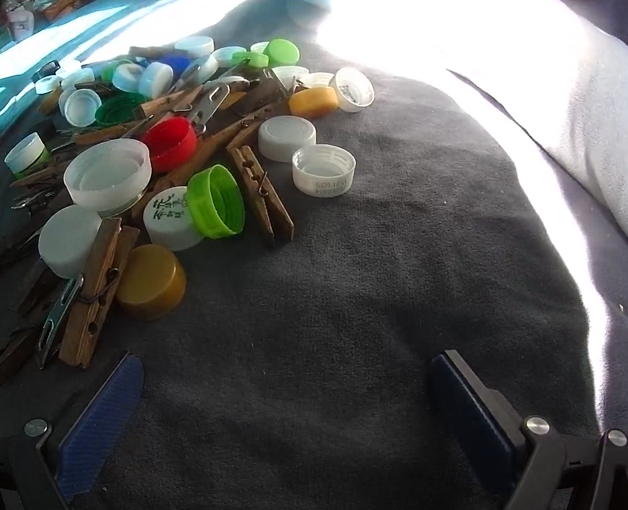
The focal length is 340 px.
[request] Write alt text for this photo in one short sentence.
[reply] Plastic bottle caps and clothespins lie in a pile on dark fabric in front of an open gripper.
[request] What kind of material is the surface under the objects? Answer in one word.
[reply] Fabric
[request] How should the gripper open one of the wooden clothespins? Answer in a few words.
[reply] Squeeze its handle ends together
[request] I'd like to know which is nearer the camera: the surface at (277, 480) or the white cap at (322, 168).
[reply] The surface at (277, 480).
